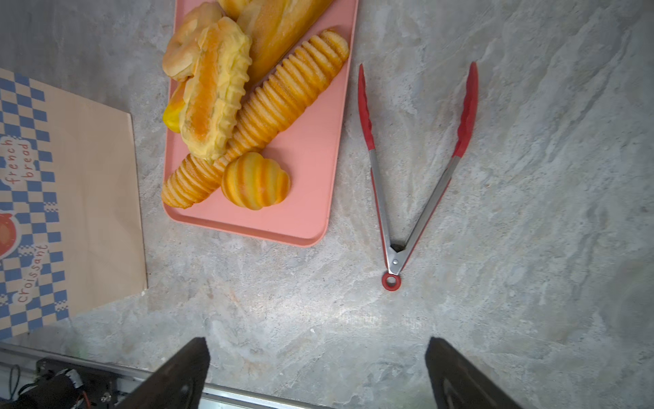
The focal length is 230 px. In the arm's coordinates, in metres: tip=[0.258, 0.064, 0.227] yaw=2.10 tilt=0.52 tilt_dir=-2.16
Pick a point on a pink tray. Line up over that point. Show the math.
Pink tray: at (304, 170)
Spot straight below the gripper: (357, 258)
Error right in the image ≈ -0.072 m
Error up in the image ≈ 0.109 m
Image right, in the arm's axes = (cos(yaw), sin(yaw)) = (cos(2.10), sin(2.10)) = (-0.505, 0.863)
Image up, in the arm's axes = (-sin(yaw), cos(yaw)) = (-0.863, -0.505)
Move = error right * image right + error up * image up = -0.072 * (-0.505, 0.863) + 0.109 * (-0.863, -0.505) = (-0.058, -0.117) m
New position = tip + move = (0.258, 0.064) + (-0.058, -0.117) = (0.200, -0.053) m
Distance to move = sqrt((-0.058)^2 + (-0.117)^2) = 0.131 m
Lined up before moving (within 0.02 m)? 0.131 >= 0.02, so no
